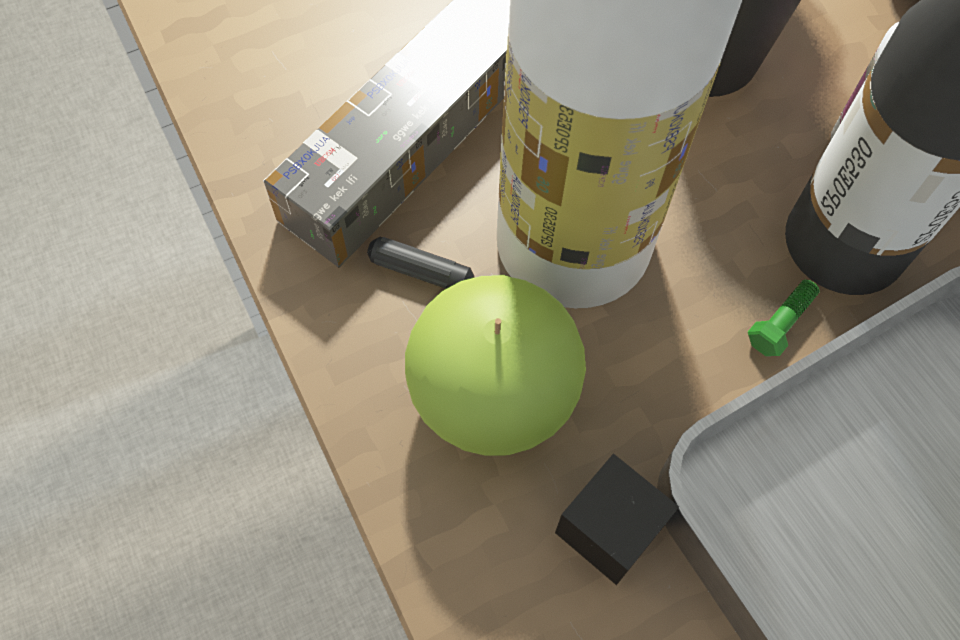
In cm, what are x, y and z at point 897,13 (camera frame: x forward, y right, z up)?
(55.3, 22.8, 16.7)

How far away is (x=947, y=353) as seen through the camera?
1.531 ft

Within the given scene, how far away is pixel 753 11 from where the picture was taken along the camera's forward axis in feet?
1.502

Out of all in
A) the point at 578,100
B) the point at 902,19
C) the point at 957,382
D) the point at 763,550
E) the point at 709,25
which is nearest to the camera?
the point at 709,25

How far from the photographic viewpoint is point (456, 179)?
0.506 metres

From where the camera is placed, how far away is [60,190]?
1589 millimetres

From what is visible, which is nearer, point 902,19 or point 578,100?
point 578,100

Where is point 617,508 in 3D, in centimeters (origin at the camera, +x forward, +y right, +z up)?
(40.4, 5.5, -7.5)

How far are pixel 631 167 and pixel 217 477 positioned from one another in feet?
3.765

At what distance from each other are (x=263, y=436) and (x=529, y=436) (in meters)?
1.079

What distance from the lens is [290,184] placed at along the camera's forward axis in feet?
1.505

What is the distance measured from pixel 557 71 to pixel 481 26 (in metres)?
0.181

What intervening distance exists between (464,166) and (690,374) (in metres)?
0.153

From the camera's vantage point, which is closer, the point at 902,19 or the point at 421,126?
the point at 902,19

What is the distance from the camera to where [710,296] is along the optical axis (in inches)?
18.92

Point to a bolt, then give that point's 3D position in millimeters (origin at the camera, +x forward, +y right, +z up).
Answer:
(782, 321), at (462, 138, -1)

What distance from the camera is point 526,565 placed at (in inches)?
16.81

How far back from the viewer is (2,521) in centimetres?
137.3
